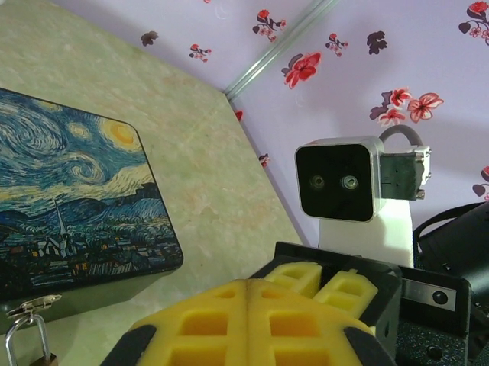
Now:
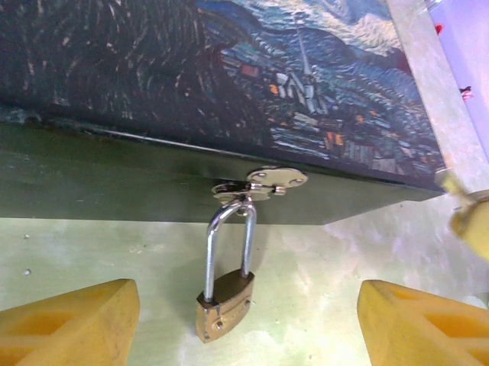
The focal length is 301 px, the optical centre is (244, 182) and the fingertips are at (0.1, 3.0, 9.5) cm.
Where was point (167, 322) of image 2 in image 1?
out of view
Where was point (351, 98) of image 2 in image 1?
[98, 236]
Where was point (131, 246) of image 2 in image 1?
out of view
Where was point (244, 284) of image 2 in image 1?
[48, 363]
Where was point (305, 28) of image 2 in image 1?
[63, 204]
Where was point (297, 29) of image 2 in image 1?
[57, 207]
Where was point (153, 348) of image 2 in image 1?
out of view
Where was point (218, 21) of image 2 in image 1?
out of view
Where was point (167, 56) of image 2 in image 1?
out of view
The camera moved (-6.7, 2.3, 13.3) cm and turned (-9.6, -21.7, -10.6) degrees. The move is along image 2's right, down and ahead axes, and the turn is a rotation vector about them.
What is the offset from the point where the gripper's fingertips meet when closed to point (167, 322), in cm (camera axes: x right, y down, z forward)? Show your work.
Match in image 1: out of view, so can't triangulate
Estimated depth ≈ 13.8 cm
Right of the camera = (x - centre x) × depth / focal length = (167 - 244) × 13.8 / 301 = -3.5 cm
Down from the camera = (y - centre y) × depth / focal length = (322 - 182) × 13.8 / 301 = 6.4 cm
From the fingertips = (right, down, depth) - fingertips = (-3.5, 6.4, 13.8) - (0.1, 3.0, 9.5) = (-3.6, 3.4, 4.3) cm
Between the fingers? no
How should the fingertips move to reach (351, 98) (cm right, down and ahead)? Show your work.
Match in image 1: (98, 236)
Lens distortion: small
Without the rotation = (98, 236) rotated by (9.6, 21.7, 10.6) degrees = (220, 167)
Disparity in x = 220 - 351 = -131 px
Pixels from centre = 220 - 244 = -24 px
Depth = (focal length × move right - pixels from centre × move ahead) / disparity = (301 × (-6.7) - (-24) × 13.3) / (-131) = (-2016.7 - (-319.2)) / (-131) = -1697.5 / (-131) = 13.0 cm
Right of the camera = (x - centre x) × depth / focal length = (351 - 244) × 13.0 / 301 = 4.6 cm
Down from the camera = (y - centre y) × depth / focal length = (98 - 182) × 13.0 / 301 = -3.6 cm
From the fingertips = (right, down, depth) - fingertips = (4.6, -3.6, 13.0) - (0.1, 3.0, 9.5) = (4.5, -6.6, 3.5) cm
Between the fingers? no
